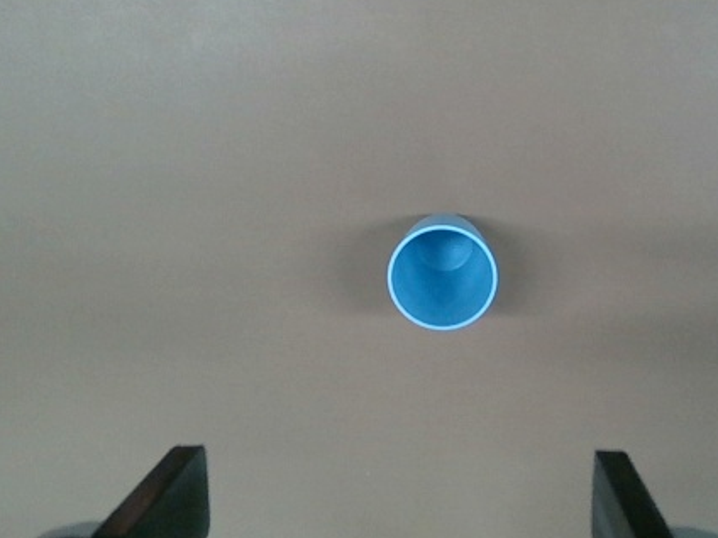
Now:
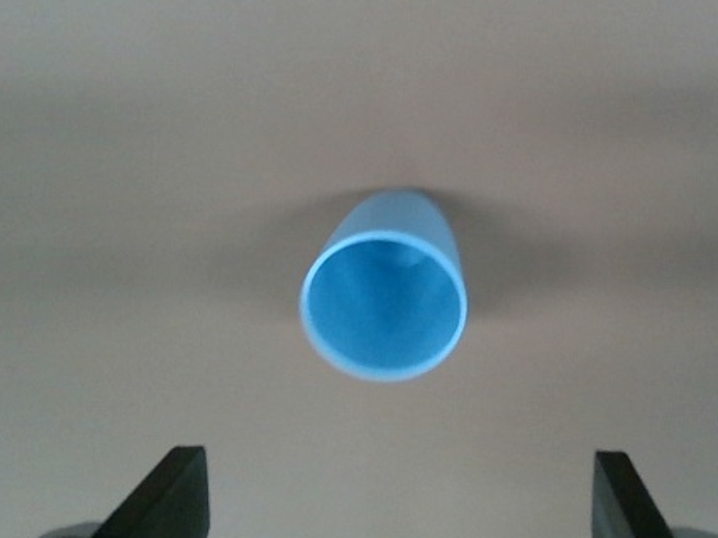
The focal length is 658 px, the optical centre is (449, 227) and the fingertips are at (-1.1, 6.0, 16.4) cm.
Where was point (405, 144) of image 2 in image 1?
[452, 183]
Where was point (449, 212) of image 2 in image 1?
[481, 232]
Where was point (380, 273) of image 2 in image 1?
[431, 276]
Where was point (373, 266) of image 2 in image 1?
[427, 271]
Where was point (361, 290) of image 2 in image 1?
[419, 282]
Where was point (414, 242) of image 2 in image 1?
[465, 233]
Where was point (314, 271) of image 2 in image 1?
[397, 252]
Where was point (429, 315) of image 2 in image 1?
[468, 294]
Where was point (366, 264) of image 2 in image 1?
[423, 269]
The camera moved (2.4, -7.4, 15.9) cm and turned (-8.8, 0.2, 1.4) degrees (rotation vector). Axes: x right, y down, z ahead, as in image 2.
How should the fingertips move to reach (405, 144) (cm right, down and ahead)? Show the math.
Same point in image 1: (452, 183)
Lens distortion: small
Corrected for the turn = (452, 183) rotated by (8.8, -0.2, -1.4) degrees = (447, 80)
Parallax in y = 80 - 144 = -64 px
Pixels from centre = 80 - 227 = -147 px
Depth = (focal length · move down - pixels from centre · move ahead) / parallax = (658 · (-7.4) - (-147) · 15.9) / (-64) = (-4869.2 - (-2337.3)) / (-64) = -2531.9 / (-64) = 39.6 cm
Right of the camera = (x - centre x) · depth / focal length = (405 - 449) · 39.6 / 658 = -2.6 cm
Down from the camera = (y - centre y) · depth / focal length = (144 - 227) · 39.6 / 658 = -5.0 cm
From the fingertips = (right, down, depth) - fingertips = (-2.6, -5.0, 39.6) - (-1.1, 6.0, 16.4) = (-1.5, -11.0, 23.2) cm
Between the fingers? no
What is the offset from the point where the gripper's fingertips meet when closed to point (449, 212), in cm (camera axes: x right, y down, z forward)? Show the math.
Same point in image 1: (481, 232)
Lens distortion: small
Corrected for the turn = (481, 232) rotated by (8.8, -0.2, -1.4) degrees = (478, 129)
Parallax in y = 129 - 212 = -83 px
Pixels from centre = 129 - 227 = -98 px
Depth = (focal length · move down - pixels from centre · move ahead) / parallax = (658 · (-7.4) - (-98) · 15.9) / (-83) = (-4869.2 - (-1558.2)) / (-83) = -3311 / (-83) = 39.9 cm
Right of the camera = (x - centre x) · depth / focal length = (449 - 449) · 39.9 / 658 = 0.0 cm
Down from the camera = (y - centre y) · depth / focal length = (212 - 227) · 39.9 / 658 = -0.9 cm
From the fingertips = (right, down, depth) - fingertips = (0.0, -0.9, 39.9) - (-1.1, 6.0, 16.4) = (1.1, -6.9, 23.5) cm
Between the fingers? no
